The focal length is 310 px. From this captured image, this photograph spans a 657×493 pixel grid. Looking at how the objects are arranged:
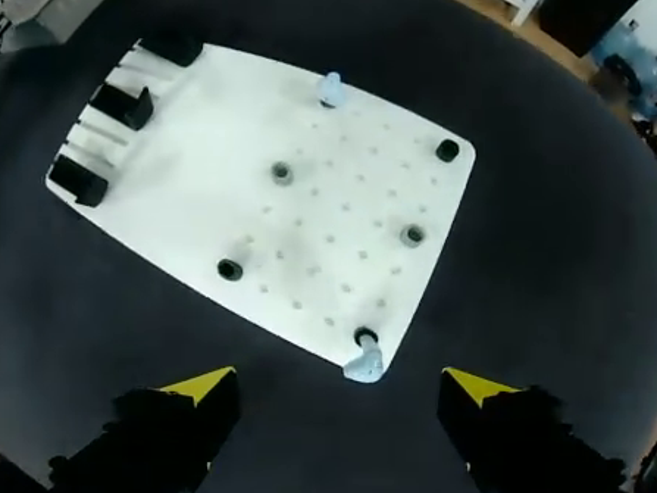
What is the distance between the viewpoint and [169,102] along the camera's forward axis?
18.8 centimetres

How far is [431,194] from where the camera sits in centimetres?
17.9

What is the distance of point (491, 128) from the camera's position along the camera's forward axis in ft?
0.634

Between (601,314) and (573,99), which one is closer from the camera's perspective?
(601,314)

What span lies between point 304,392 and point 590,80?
1.976m

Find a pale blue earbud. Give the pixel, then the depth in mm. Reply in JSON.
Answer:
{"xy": [368, 356], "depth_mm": 133}

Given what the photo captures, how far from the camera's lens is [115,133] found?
0.605 ft

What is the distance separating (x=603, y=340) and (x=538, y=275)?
0.308 ft

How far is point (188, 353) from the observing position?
0.166 m

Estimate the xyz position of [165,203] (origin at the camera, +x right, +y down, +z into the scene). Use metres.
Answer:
(-0.103, -0.028, 0.176)

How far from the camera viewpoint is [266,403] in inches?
6.37

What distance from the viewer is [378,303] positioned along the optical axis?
0.168 metres

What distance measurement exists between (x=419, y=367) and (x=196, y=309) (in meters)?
0.135

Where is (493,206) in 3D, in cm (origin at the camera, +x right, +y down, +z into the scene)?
(10.7, -2.7, 18.3)

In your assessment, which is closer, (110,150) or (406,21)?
(110,150)

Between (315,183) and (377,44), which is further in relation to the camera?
(377,44)

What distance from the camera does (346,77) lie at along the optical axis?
198 mm

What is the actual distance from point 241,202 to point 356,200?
0.066 m
